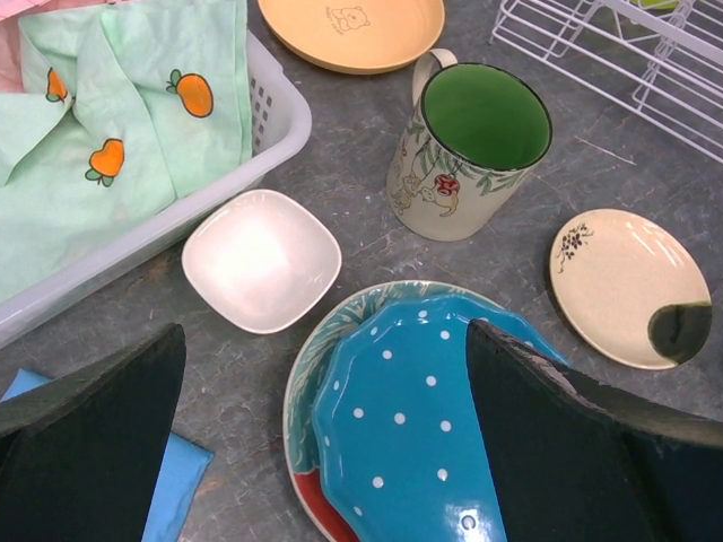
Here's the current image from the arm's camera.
From the lens, the cream plate located at (x=623, y=282) is about 45.9 centimeters away.
Checking the red plate located at (x=323, y=508) against the surface at (x=132, y=188), the one with less depth is the red plate located at (x=323, y=508).
The distance from the camera to the blue white-dotted plate located at (x=418, y=418) is 34.7 centimeters.
The small white square bowl located at (x=262, y=260) appears at a camera distance of 38.1 centimeters.
The z-distance from the camera to the surface at (x=50, y=331) is 34.5 centimeters.
The range from the camera to the surface at (x=3, y=211) is 34.6 centimeters.
